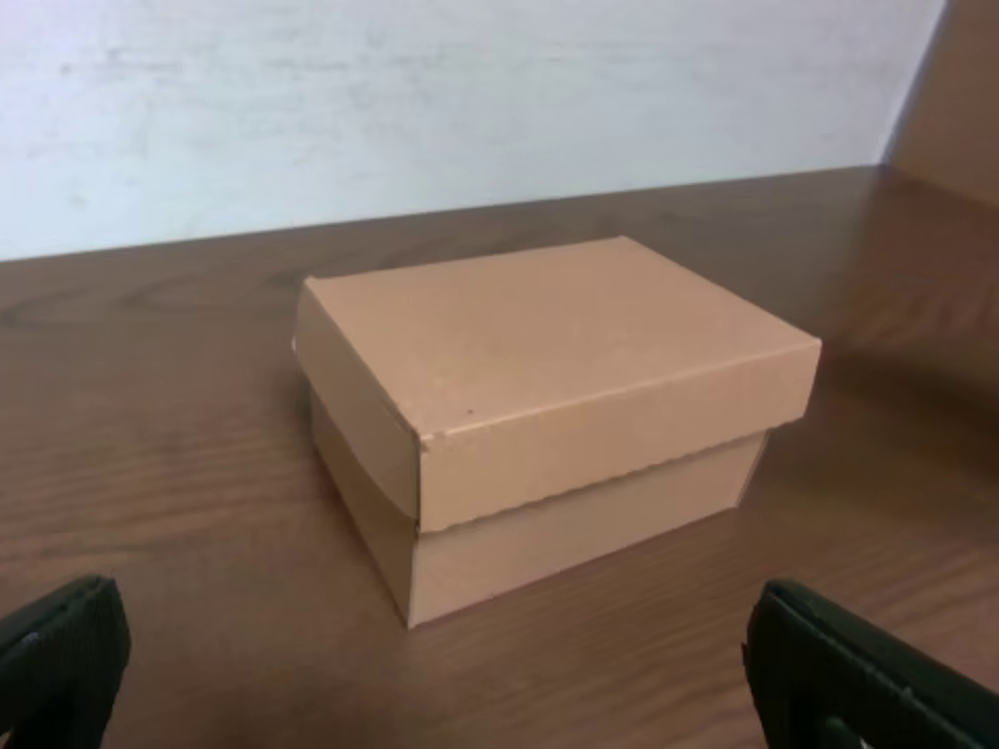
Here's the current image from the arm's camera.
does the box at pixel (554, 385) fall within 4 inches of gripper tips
No
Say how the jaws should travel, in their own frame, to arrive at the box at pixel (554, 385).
1.8 inches to the right; 1.7 inches down; 6.1 inches forward
